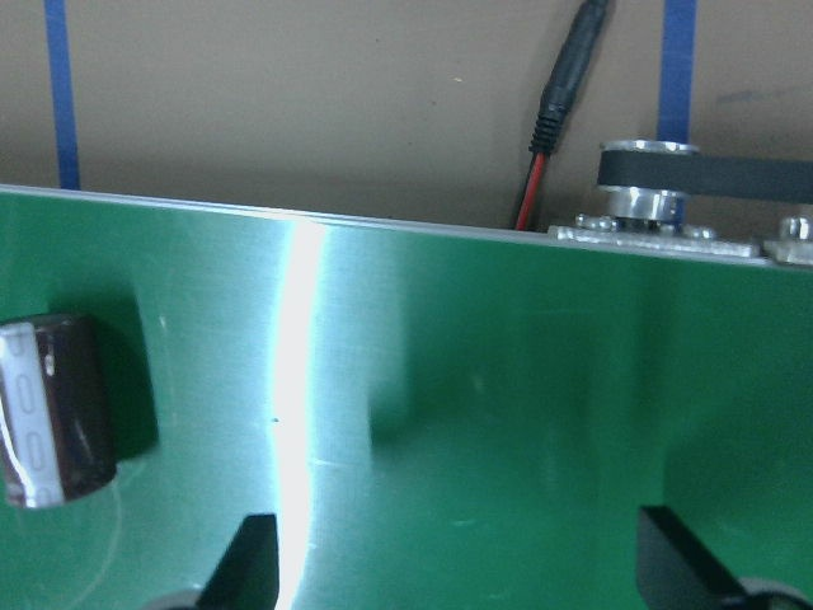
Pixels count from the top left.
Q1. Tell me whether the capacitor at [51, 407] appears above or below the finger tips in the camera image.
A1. Above.

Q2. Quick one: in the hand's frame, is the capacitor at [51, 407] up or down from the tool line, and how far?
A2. Up 2.7 cm.

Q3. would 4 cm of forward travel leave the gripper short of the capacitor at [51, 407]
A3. No.

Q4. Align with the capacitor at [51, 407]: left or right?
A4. Left.

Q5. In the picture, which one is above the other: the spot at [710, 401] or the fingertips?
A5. The spot at [710, 401].

